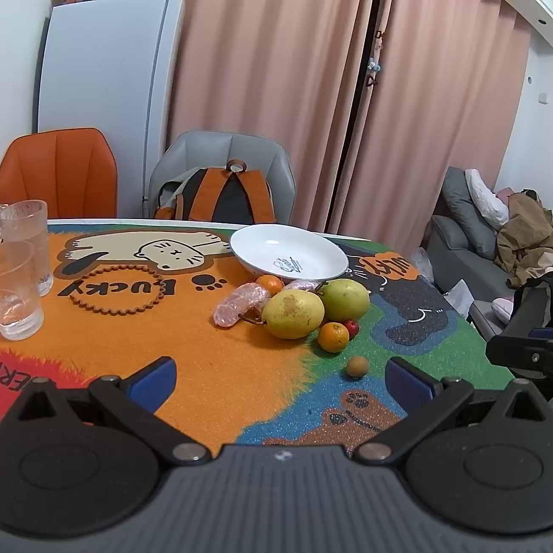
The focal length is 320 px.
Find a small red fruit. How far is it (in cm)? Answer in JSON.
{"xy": [352, 325], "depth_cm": 41.4}
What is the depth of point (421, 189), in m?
1.955
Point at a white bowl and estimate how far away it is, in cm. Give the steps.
Position in the image: (286, 252)
Edge pixels: (231, 246), (347, 258)
Size in the image = √((347 - 231)² + (258 - 246)²) = 117 px
Real size ≈ 20.2 cm
Distance = focal length · real size / size in the image = 320 · 20.2 / 117 = 55.2 cm
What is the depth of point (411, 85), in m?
1.515
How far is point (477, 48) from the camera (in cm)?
142.8
